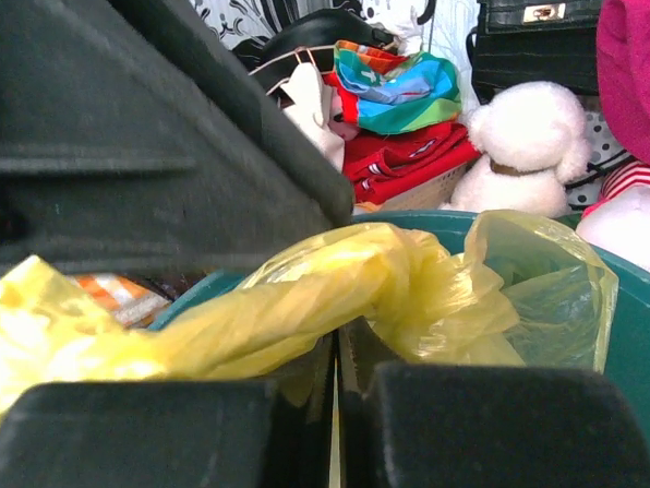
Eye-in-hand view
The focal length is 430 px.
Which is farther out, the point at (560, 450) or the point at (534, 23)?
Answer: The point at (534, 23)
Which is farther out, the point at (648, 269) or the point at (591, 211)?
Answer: The point at (591, 211)
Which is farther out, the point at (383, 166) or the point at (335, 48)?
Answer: The point at (335, 48)
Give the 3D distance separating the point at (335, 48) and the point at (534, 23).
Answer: 259mm
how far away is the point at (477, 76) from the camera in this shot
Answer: 579mm
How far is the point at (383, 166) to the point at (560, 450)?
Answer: 509mm
